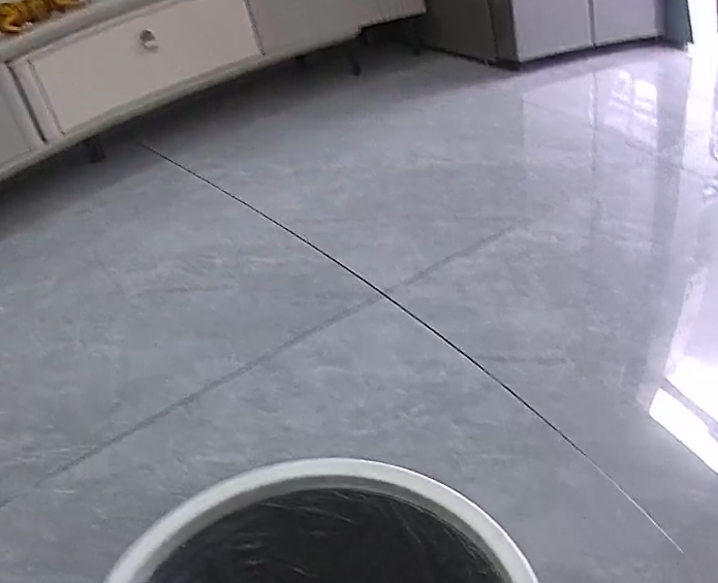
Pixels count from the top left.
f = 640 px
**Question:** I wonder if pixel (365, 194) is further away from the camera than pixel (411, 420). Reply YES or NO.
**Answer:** YES.

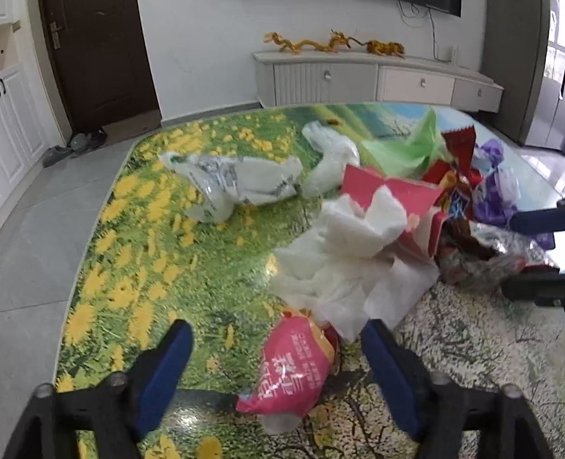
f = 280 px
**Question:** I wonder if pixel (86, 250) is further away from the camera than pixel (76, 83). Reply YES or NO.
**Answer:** NO.

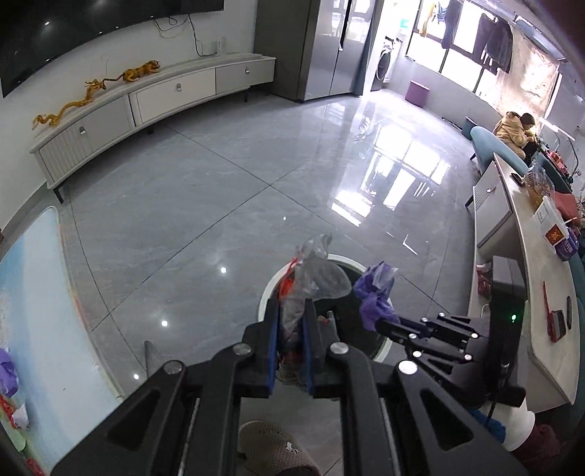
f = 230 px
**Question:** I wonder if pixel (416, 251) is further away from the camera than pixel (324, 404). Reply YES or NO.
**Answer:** YES.

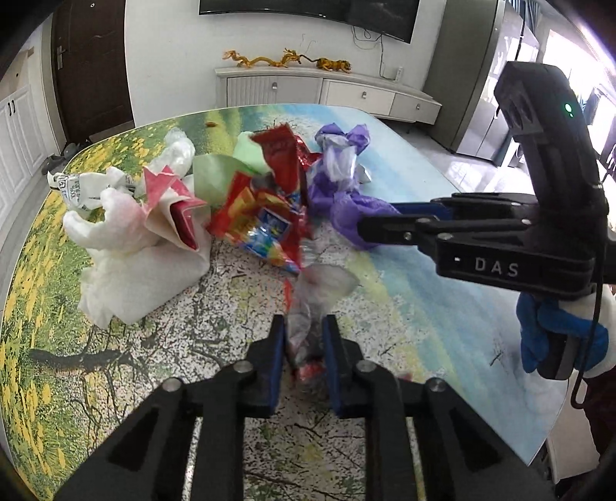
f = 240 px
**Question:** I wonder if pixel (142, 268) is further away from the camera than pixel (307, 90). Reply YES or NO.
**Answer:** NO.

